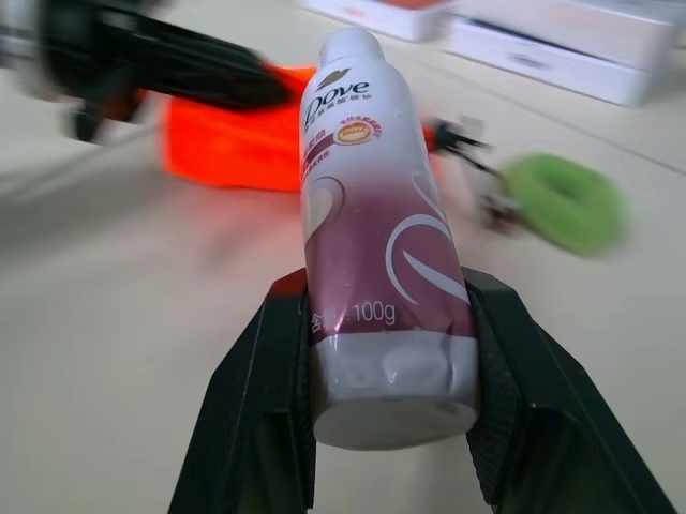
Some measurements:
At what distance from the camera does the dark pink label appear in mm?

About 82 mm.

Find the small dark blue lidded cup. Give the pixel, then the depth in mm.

Not visible.

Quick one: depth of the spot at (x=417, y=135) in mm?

About 114 mm.

